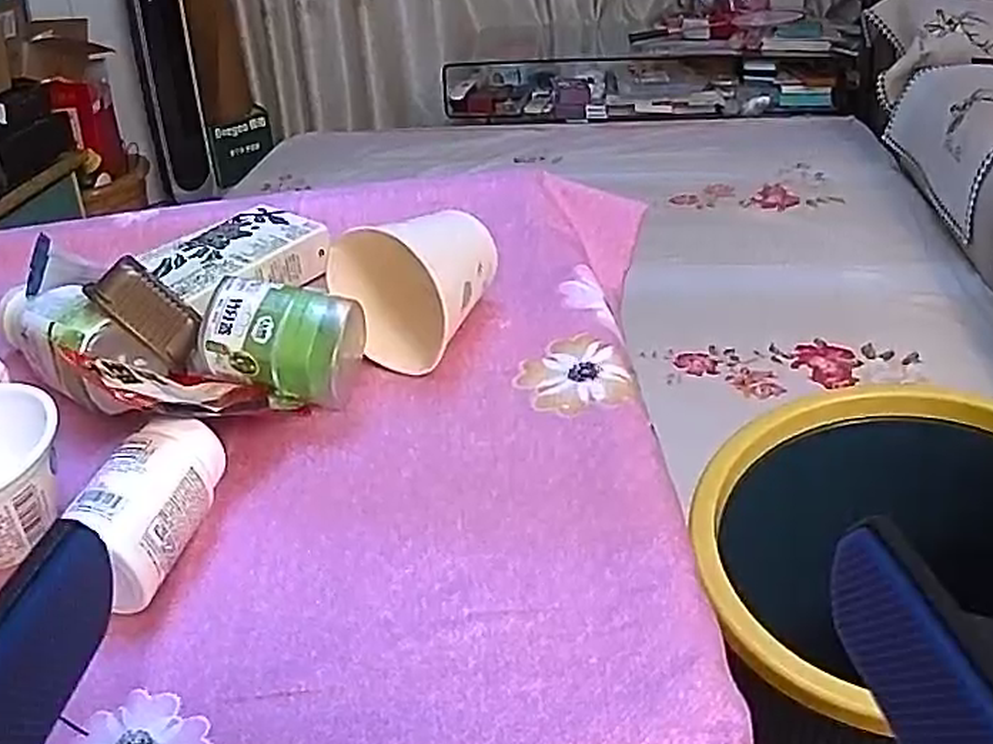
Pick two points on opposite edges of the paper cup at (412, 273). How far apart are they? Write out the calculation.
Actual size ≈ 7.5 cm
Opposite edges: (402, 222), (432, 369)
Size in the image = √((432 − 402)² + (369 − 222)²) = 150 px
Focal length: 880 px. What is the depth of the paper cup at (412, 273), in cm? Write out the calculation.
Depth = focal length × actual size ÷ size in the image = 880 × 7.5 ÷ 150 = 44.0 cm
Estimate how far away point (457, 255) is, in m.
0.456
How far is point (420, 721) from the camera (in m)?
0.261
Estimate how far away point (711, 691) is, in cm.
25.9
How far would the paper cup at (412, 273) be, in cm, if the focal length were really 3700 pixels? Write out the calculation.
Depth = focal length × actual size ÷ size in the image = 3700 × 7.5 ÷ 150 = 185.0 cm
